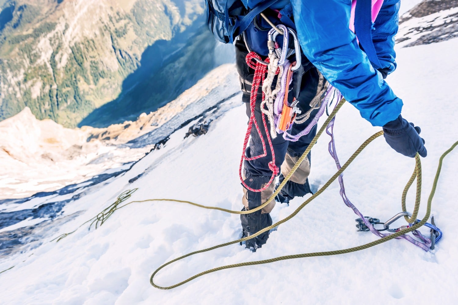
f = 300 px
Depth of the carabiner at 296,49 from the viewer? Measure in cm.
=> Its depth is about 98.8 cm.
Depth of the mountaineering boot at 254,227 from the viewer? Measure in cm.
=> Its depth is about 146.3 cm.
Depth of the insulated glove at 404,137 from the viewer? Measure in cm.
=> Its depth is about 100.2 cm.
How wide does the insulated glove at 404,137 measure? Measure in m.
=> Roughly 0.104 m.
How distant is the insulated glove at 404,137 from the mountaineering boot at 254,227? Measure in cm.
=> Just about 77.7 cm.
